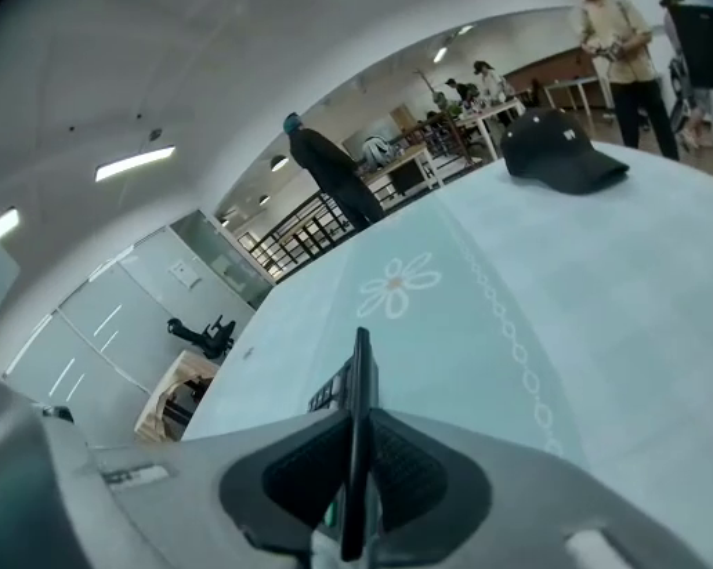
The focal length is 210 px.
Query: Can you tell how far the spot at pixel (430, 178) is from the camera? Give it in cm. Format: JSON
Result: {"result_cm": 318.4}
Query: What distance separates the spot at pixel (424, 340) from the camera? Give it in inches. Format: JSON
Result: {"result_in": 8.2}
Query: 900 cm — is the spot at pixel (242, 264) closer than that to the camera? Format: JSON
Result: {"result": true}
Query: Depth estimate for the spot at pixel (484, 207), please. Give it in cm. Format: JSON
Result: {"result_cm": 33.8}
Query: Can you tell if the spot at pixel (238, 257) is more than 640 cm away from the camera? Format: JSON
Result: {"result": false}
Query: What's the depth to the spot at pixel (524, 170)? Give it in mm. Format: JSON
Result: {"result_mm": 316}
